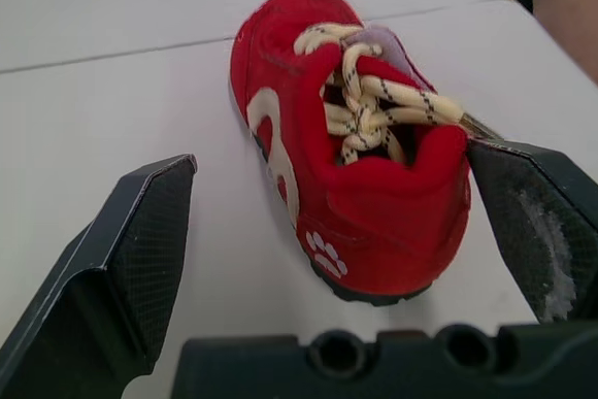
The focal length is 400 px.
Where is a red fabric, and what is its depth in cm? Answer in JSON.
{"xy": [391, 218], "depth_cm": 9.5}
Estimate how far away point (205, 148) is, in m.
0.18
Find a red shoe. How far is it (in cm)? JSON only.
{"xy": [373, 188], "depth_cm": 9.1}
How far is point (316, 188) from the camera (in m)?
0.10
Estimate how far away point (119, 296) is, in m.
0.06
